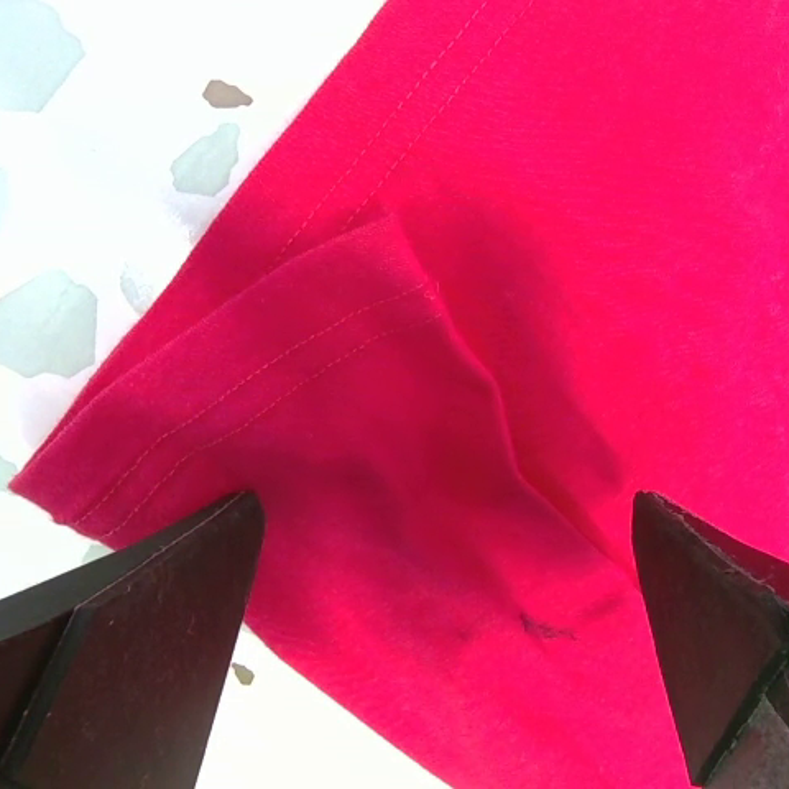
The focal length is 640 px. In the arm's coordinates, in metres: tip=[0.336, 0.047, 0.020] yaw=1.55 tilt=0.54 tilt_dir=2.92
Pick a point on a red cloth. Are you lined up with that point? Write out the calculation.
Red cloth: at (569, 255)
Going straight down, the gripper lands at: (441, 493)
Offset right in the picture ≈ 0.029 m
Offset up in the picture ≈ 0.056 m
Picture right, in the arm's axes = (cos(yaw), sin(yaw)) = (cos(1.55), sin(1.55)) = (0.021, 1.000)
Picture up, in the arm's axes = (-sin(yaw), cos(yaw)) = (-1.000, 0.021)
Move = offset right × picture right + offset up × picture up = 0.029 × (0.021, 1.000) + 0.056 × (-1.000, 0.021) = (-0.055, 0.030) m
Target = tip + move = (0.336, 0.047) + (-0.055, 0.030) = (0.281, 0.077) m
Distance to move = √((-0.055)² + 0.030²) = 0.063 m
Lined up (within 0.02 m)? 0.063 ≥ 0.02, so no
